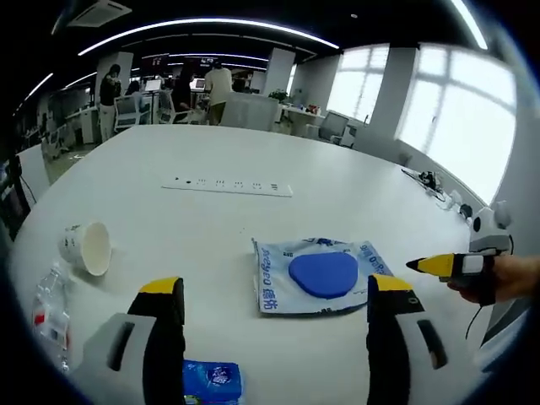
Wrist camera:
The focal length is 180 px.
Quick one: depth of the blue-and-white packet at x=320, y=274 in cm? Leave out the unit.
22

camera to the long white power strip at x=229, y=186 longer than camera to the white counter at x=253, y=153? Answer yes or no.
no

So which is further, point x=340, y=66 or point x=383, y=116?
point x=340, y=66

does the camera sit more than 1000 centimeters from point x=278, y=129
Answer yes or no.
no

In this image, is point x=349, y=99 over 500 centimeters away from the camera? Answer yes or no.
no

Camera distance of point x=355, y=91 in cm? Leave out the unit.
290

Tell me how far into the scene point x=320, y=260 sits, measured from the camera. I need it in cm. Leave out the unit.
24

